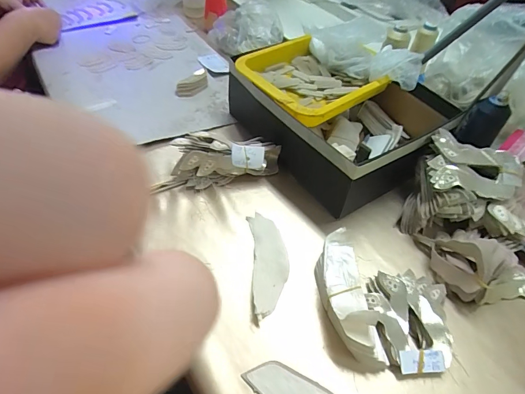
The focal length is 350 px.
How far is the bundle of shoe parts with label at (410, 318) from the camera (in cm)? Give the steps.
Opposite edges: (407, 270), (407, 374)
True size ≈ 12.6 cm
Size in the image = 374 − 270 = 104 px
Depth = focal length × true size / size in the image = 350 × 12.6 / 104 = 42.4 cm
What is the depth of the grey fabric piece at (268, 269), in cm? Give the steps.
Opposite edges: (257, 212), (263, 319)
True size ≈ 14.6 cm
Size in the image = √((263 − 257)² + (319 − 212)²) = 107 px
Depth = focal length × true size / size in the image = 350 × 14.6 / 107 = 47.8 cm
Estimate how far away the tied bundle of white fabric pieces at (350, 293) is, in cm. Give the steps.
Opposite edges: (328, 234), (370, 368)
True size ≈ 17.0 cm
Size in the image = √((370 − 328)² + (368 − 234)²) = 140 px
Depth = focal length × true size / size in the image = 350 × 17.0 / 140 = 42.5 cm
